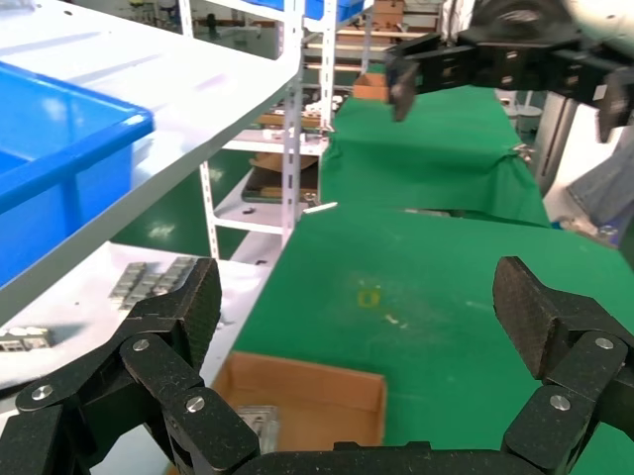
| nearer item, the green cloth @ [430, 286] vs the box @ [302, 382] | box |
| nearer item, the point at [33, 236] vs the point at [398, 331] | point at [33, 236] |
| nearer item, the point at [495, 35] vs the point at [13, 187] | point at [13, 187] |
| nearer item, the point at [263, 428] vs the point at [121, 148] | point at [121, 148] |
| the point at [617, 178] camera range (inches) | 66.2 |
